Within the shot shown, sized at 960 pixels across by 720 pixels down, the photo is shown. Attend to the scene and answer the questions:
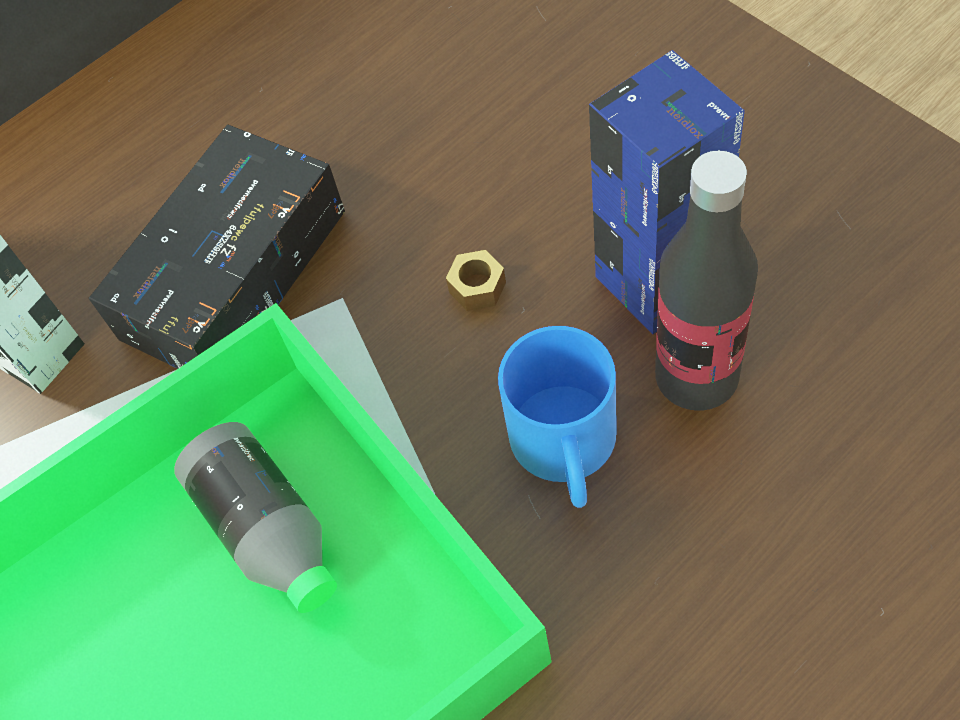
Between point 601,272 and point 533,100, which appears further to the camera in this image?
point 533,100

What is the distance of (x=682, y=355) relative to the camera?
0.79m

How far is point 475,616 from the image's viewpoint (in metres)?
0.78

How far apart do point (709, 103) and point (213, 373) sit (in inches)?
14.98

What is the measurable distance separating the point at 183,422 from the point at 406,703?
0.26 m

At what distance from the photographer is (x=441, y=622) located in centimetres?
78.5

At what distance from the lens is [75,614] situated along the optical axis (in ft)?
2.67

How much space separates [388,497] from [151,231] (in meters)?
0.27

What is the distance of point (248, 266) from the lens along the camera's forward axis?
34.29 inches

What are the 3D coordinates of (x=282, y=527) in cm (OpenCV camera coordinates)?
(-12.7, 10.8, 76.7)

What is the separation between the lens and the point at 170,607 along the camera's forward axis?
0.81 m

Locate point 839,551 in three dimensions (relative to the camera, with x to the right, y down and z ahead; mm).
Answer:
(236, 126, 784)

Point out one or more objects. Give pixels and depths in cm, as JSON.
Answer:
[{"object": "bottle", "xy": [256, 513], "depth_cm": 77.2}, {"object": "mug", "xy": [560, 394], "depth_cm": 85.8}]

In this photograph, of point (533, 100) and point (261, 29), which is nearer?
point (533, 100)

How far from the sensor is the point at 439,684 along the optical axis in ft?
2.51

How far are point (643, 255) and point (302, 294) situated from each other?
10.97 inches

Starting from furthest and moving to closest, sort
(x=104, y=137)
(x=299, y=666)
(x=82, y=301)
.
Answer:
(x=104, y=137), (x=82, y=301), (x=299, y=666)

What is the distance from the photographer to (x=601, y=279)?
90.1 cm
